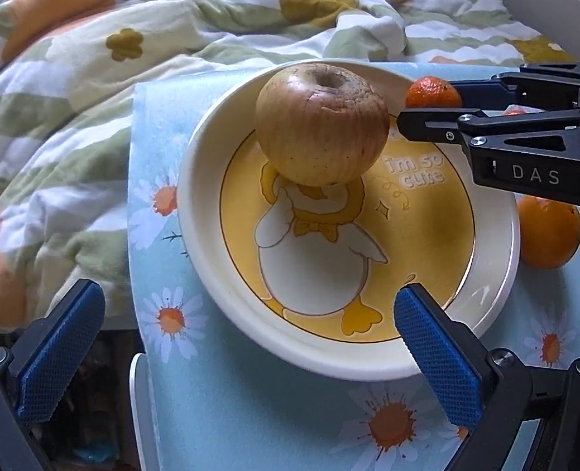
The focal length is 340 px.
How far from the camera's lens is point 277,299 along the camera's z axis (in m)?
0.18

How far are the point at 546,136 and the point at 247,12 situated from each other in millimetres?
589

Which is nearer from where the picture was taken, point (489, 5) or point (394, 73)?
point (394, 73)

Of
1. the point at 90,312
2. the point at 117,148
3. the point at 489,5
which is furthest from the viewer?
the point at 489,5

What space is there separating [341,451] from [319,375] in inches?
1.80

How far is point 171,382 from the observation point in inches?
6.15

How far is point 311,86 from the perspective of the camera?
160 millimetres

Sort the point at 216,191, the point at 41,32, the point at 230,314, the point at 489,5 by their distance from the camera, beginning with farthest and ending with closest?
the point at 489,5 → the point at 41,32 → the point at 216,191 → the point at 230,314

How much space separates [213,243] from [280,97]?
0.261 ft

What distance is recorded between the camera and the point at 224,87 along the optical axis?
24.4cm

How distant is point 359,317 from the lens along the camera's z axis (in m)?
0.18

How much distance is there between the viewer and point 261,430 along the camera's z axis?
6.06 inches

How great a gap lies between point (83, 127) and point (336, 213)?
430 millimetres

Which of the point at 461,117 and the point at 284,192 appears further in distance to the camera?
the point at 284,192

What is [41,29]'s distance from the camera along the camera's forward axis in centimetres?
43.6

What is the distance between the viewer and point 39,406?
6.0cm

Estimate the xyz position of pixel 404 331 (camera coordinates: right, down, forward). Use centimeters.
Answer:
(3.9, 3.3, 11.0)

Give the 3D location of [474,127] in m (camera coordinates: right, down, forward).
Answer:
(0.086, -0.045, 0.136)

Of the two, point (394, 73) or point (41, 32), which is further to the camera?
point (41, 32)

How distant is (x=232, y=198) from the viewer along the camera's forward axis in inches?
7.67

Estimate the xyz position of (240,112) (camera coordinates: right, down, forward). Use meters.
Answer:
(-0.029, -0.075, 0.199)

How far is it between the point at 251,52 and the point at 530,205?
0.47 meters

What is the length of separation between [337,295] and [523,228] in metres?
0.14
